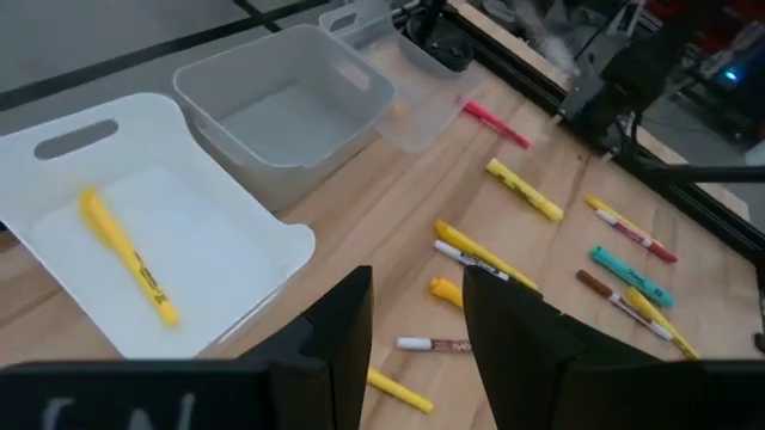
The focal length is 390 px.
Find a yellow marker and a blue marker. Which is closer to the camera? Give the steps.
Yellow marker: pixel (110, 233), depth ≈ 30.5 cm
Blue marker: pixel (617, 266), depth ≈ 50.1 cm
Depths: 30.5 < 50.1
Closer: yellow marker
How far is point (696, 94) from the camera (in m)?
3.416
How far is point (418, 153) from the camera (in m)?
0.504
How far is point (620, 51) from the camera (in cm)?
59.0
